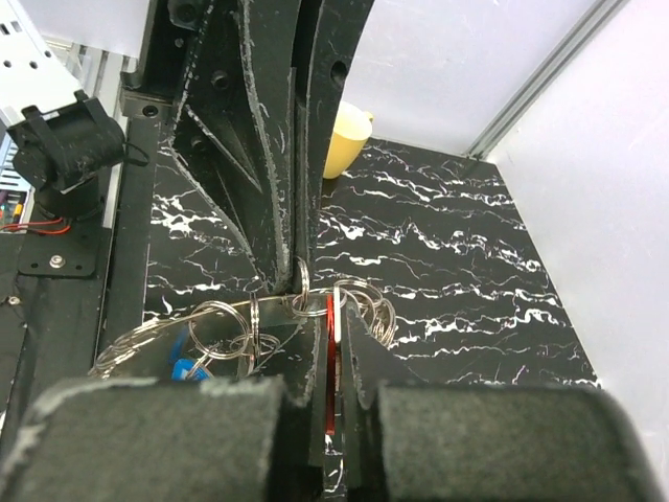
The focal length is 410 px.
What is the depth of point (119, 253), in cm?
48.3
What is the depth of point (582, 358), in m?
0.70
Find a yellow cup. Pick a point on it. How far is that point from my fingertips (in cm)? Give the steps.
Where the fingertips would meet: at (333, 308), depth: about 14.9 cm
Yellow cup: at (351, 133), depth: about 61.0 cm
Forward = object depth - fingertip depth = 61.0 - 14.9 = 46.1 cm
Right of the fingertips: about 2.1 cm
Down from the fingertips: about -20.1 cm
Total distance = sqrt(forward^2 + right^2 + down^2) = sqrt(46.1^2 + 2.1^2 + (-20.1)^2) = 50.3 cm
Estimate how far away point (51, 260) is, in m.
0.43
